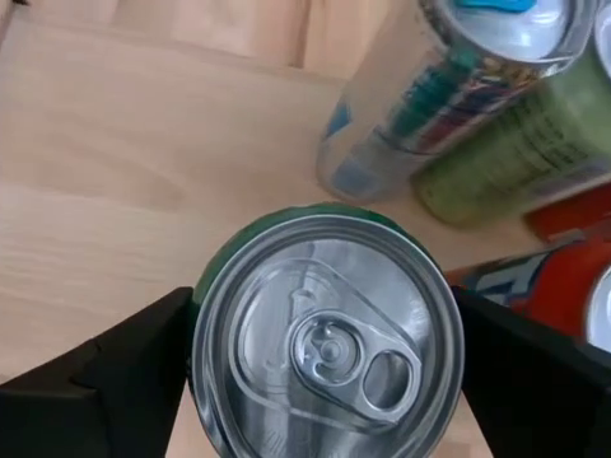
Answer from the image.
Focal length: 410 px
- Compute the depth of the point at (414,83) in camera coordinates. (in meters) Round it.
- 0.14 m.
- Estimate the camera's range to the point at (303,242). (in meters) Round it.
- 0.09 m.
- Which one is closer up, the point at (150,330) or the point at (458,51)?
- The point at (150,330).
- What is the depth value of the point at (89,316) (meters)? Round it.
- 0.20 m.
- Please determine whether the point at (144,228) is closer to the camera than the point at (451,354).
- Nope.
- Not the pixel distance, the real one: how far is the point at (150,330) from the point at (458,51) (meters)? Round it.
- 0.11 m.
